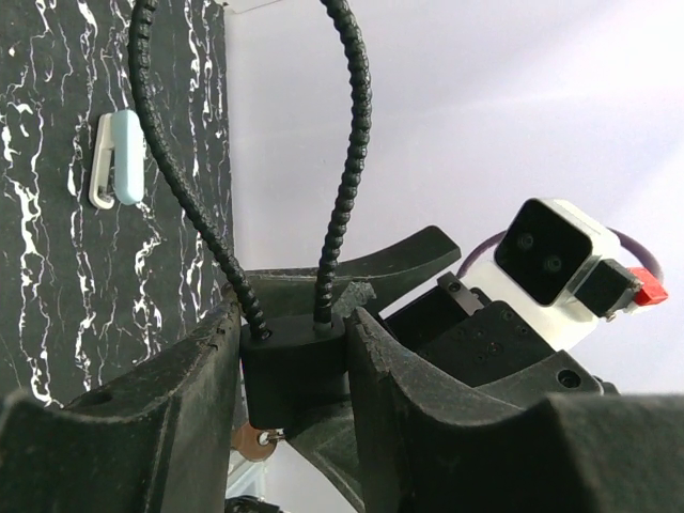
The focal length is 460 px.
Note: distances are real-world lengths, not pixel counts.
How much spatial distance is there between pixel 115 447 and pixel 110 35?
583 millimetres

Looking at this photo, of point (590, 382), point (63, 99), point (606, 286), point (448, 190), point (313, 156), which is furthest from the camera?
point (313, 156)

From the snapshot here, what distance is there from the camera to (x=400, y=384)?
0.084 m

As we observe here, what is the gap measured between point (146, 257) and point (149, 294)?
0.045 metres

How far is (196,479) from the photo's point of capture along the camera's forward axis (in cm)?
8.0

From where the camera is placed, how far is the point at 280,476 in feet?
2.669

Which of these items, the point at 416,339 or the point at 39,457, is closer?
the point at 39,457

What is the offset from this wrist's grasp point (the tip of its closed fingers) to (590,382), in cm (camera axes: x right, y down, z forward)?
(11.0, 2.8, 3.4)

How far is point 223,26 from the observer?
2.557 feet

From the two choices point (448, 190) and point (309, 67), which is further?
point (309, 67)

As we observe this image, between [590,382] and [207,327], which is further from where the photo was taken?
[590,382]

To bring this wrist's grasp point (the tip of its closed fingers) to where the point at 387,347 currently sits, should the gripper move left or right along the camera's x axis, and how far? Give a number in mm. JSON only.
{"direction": "right", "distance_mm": 26}

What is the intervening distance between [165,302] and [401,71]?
0.509 m

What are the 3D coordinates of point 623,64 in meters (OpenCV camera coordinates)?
(0.378, -0.259, 0.656)

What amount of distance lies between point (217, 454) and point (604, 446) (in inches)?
3.43

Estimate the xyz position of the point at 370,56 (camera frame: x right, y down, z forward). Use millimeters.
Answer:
(44, -327, 761)

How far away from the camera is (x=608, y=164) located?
2.166 ft

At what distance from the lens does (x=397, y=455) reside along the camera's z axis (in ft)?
0.233

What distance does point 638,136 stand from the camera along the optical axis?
649 millimetres

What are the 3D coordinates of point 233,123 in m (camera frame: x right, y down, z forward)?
(-0.190, -0.232, 0.793)

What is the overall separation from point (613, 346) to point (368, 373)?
0.671 meters

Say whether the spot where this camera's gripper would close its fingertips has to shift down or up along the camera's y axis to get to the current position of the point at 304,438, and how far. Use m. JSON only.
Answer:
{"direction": "down", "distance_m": 0.036}

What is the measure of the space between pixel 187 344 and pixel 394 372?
0.154 ft

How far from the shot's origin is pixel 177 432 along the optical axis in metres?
0.067

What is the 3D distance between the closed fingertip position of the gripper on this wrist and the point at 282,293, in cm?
2.9

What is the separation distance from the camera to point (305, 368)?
0.140 meters

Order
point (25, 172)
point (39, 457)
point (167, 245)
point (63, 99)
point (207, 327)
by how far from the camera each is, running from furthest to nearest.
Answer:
point (167, 245), point (63, 99), point (25, 172), point (207, 327), point (39, 457)
